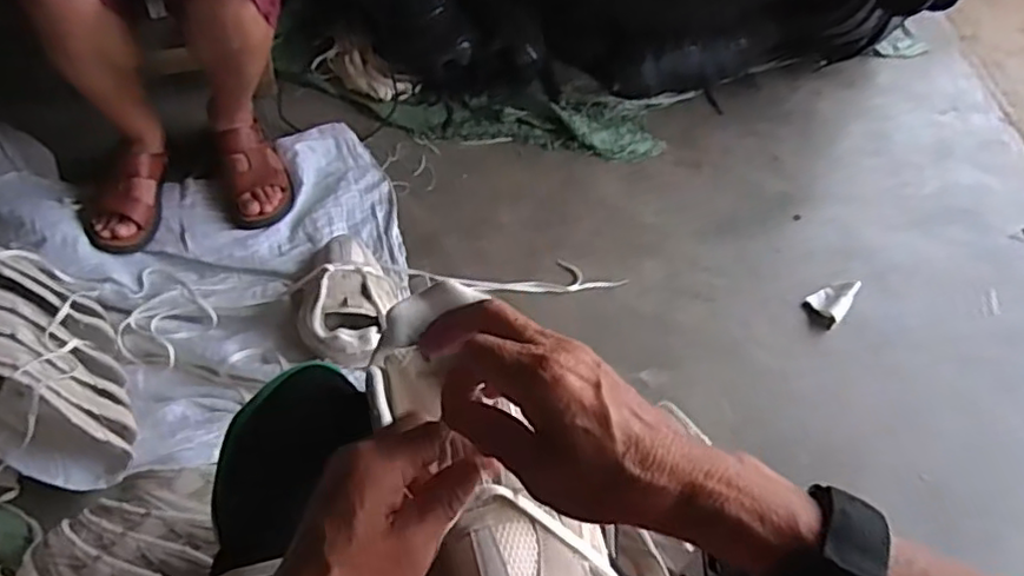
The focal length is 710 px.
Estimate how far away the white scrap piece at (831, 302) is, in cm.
131.6
